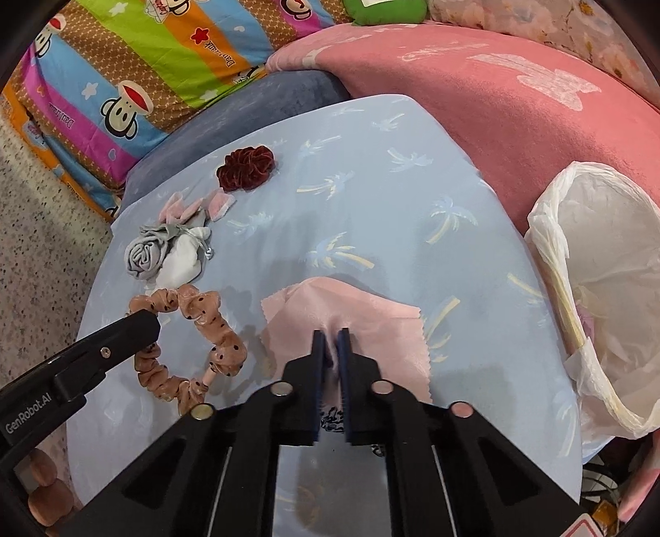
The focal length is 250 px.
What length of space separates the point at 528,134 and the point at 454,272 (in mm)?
251

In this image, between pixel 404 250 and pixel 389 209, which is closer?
pixel 404 250

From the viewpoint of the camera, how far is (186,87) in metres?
0.59

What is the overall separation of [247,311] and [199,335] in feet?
0.17

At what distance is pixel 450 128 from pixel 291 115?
0.42 metres

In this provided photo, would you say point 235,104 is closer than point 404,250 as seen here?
No

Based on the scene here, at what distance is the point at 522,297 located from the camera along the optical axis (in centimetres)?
13.1

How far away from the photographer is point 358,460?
0.384 feet

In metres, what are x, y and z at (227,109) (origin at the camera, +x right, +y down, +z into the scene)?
(-0.320, -0.519, 0.615)

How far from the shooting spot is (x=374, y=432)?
6.6 centimetres

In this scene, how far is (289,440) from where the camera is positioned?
66 mm

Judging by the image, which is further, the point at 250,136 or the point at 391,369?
the point at 250,136

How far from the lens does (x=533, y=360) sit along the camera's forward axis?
0.11 m

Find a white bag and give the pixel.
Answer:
[553,247]

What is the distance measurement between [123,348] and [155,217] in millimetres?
360

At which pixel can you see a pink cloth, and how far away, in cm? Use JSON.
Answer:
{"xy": [371, 326], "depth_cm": 13.8}

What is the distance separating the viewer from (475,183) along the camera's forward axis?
18.7 cm

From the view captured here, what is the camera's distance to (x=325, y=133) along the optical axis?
0.967 feet

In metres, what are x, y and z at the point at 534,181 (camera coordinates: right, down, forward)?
(0.272, -0.129, 0.245)
